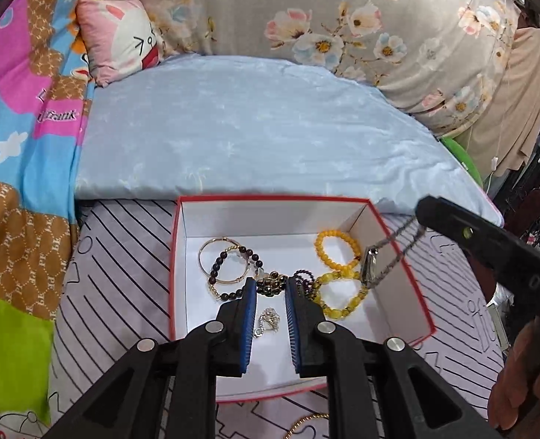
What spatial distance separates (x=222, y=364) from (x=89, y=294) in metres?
0.207

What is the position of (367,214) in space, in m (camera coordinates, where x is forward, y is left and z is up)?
(0.274, -0.125, 0.007)

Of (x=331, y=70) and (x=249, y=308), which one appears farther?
(x=331, y=70)

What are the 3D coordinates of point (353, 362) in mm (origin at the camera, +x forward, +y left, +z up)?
(58, -26, -45)

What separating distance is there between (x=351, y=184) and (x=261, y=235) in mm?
165

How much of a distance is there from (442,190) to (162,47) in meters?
1.084

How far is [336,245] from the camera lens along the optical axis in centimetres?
29.1

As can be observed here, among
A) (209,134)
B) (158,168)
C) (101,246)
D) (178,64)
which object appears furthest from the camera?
(178,64)

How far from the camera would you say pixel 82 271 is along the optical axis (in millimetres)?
186

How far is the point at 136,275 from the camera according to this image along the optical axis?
20.5cm

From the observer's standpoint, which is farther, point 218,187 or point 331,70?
point 331,70

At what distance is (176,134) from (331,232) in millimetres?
280

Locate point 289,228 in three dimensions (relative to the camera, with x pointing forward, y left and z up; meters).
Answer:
(0.278, -0.023, -0.011)

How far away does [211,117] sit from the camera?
1.263 ft

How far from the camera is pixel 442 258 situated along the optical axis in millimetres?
317

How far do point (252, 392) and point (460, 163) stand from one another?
1.162 metres

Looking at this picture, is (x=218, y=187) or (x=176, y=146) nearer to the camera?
(x=218, y=187)

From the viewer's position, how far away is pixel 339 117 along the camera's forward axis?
1.787 ft

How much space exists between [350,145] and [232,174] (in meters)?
0.274

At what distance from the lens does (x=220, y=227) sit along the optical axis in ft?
0.826

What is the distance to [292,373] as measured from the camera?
17.6 cm

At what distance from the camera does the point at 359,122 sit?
0.568m

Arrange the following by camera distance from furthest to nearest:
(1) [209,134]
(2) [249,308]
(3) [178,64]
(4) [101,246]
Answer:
1. (3) [178,64]
2. (1) [209,134]
3. (4) [101,246]
4. (2) [249,308]
